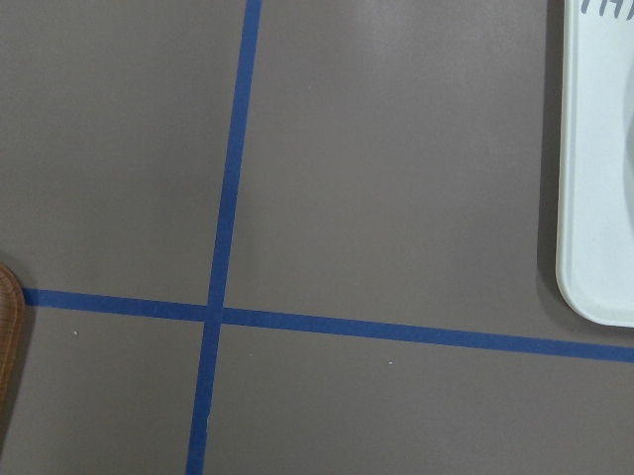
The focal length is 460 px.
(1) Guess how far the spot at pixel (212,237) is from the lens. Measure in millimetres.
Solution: Close to 286 millimetres.
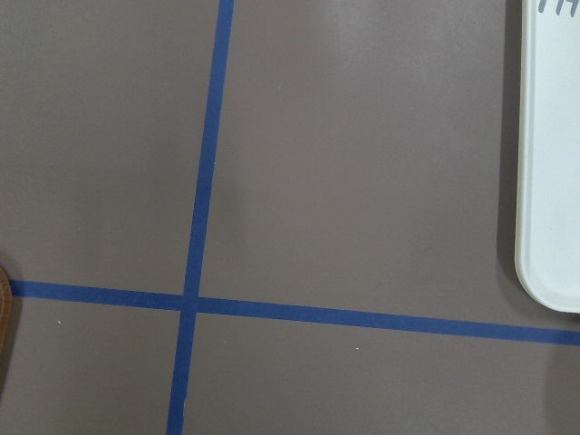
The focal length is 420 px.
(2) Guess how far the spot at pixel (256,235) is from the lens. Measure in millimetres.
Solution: Close to 281 millimetres.
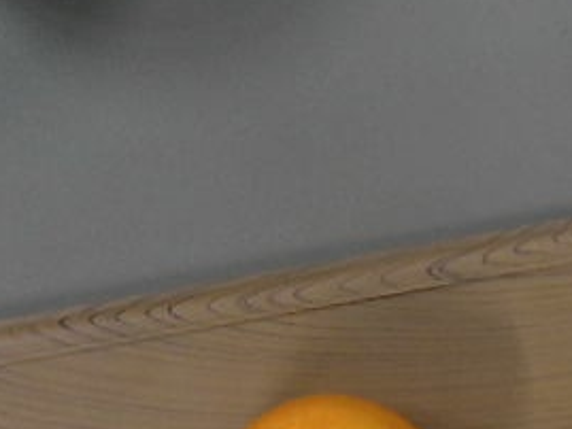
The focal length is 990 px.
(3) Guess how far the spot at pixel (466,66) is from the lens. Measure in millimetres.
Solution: Close to 319 millimetres.
